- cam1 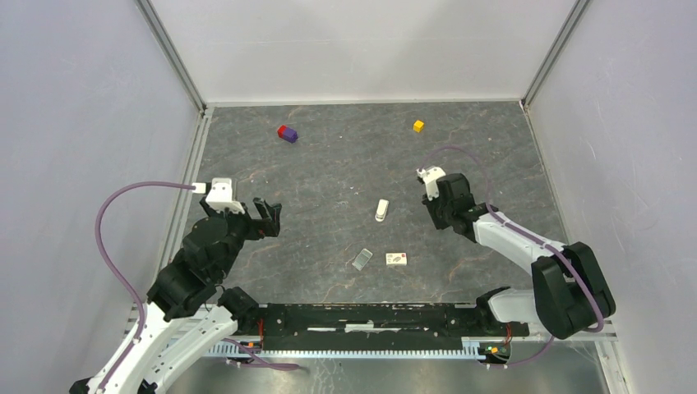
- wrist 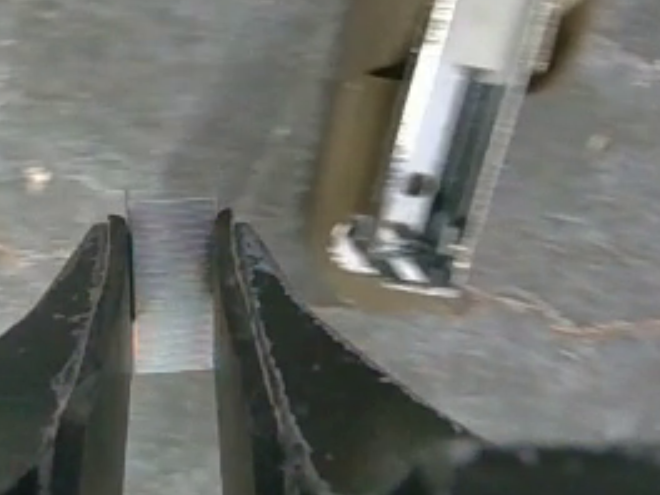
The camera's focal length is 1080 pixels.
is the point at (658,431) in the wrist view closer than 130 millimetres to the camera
no
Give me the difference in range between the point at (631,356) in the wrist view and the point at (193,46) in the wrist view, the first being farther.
Roughly 39 millimetres.
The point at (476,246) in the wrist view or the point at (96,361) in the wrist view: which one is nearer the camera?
Should be the point at (96,361) in the wrist view.
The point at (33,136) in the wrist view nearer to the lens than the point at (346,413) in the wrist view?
no
